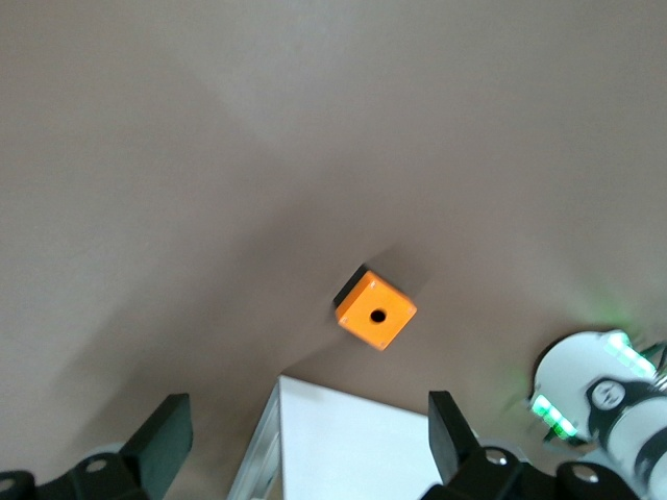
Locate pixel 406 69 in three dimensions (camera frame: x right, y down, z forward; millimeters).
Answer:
(86, -222, 487)

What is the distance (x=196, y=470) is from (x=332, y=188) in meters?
0.50

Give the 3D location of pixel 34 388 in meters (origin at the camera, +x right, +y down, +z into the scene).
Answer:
(-0.418, 0.190, 0.554)

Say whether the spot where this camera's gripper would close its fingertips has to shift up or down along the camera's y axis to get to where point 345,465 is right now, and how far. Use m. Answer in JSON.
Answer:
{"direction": "down", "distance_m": 0.191}

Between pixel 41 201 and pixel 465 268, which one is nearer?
pixel 41 201

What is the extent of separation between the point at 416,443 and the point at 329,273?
27.5 centimetres

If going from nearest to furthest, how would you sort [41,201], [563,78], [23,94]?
[23,94] → [41,201] → [563,78]

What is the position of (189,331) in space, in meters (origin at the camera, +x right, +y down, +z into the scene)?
(-0.204, 0.112, 0.560)

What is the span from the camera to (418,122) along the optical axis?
510 millimetres

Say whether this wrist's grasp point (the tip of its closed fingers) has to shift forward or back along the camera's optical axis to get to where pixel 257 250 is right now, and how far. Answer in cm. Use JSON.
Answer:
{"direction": "forward", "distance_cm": 37.2}

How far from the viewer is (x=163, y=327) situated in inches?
21.76

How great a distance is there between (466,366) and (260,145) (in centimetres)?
46.3

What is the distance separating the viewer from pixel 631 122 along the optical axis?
0.55m

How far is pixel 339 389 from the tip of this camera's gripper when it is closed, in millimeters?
485

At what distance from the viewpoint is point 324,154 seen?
1.665ft

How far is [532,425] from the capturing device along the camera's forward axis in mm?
710

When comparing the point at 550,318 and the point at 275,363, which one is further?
the point at 550,318

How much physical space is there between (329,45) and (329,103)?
64mm

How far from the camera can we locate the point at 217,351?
0.57 metres

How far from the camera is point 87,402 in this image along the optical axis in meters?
0.57

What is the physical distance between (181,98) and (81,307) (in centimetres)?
30.4

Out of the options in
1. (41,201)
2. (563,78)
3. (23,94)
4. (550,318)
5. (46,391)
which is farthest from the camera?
(550,318)

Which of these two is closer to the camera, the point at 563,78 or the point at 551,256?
the point at 563,78

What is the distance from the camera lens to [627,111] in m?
0.54

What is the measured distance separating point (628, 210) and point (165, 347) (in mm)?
704

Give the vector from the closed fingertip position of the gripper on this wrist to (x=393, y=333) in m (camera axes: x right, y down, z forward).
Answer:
(0.087, 0.049, 0.369)

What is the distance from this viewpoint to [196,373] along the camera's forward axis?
1.911ft
